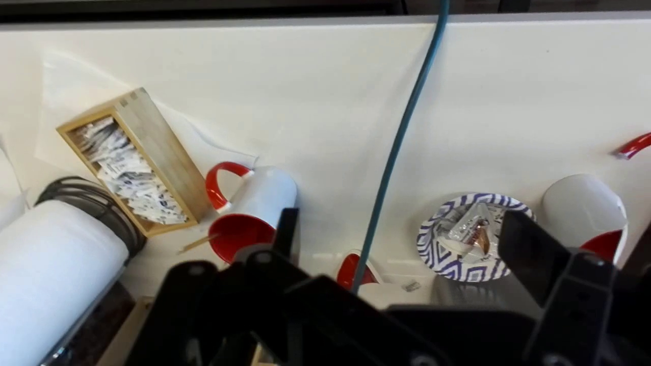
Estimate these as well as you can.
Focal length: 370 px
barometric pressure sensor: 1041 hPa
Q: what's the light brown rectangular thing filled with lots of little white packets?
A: a wooden box
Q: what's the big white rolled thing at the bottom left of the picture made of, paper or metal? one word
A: paper
Q: What's the distance from my viewpoint to the point at (87, 87)?
A: 46.3 cm.
Q: What's the spatial distance between the desk @ (326, 102) and the point at (265, 211)?
A: 14.3 cm.
Q: Calculate the distance from the point at (433, 87) to the point at (50, 221).
A: 51.2 cm.
Q: How far back from the lens is the desk @ (326, 102)?
A: 43.1 cm.
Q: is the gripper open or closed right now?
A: it's open
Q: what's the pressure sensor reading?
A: 1041 hPa
